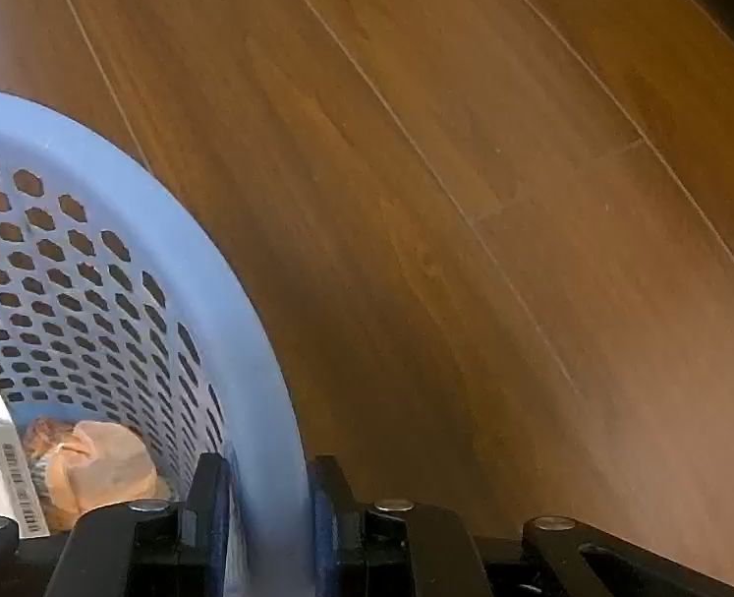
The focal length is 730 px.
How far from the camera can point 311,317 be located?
0.334 metres

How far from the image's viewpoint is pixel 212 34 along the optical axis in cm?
40.6

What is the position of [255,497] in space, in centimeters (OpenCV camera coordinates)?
(-1.9, 3.5, 12.5)

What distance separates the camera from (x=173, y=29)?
16.04 inches

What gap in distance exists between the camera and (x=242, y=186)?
1.188 feet

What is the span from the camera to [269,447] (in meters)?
0.129

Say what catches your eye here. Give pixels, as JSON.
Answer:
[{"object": "brownish wad", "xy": [97, 467]}]

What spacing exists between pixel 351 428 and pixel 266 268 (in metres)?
0.087

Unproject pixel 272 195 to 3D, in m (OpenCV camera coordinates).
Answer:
(-0.047, -0.052, 0.360)

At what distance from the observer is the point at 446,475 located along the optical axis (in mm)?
306

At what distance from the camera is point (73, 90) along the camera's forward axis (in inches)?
15.16

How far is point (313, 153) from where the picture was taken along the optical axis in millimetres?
372

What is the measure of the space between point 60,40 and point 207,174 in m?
0.148
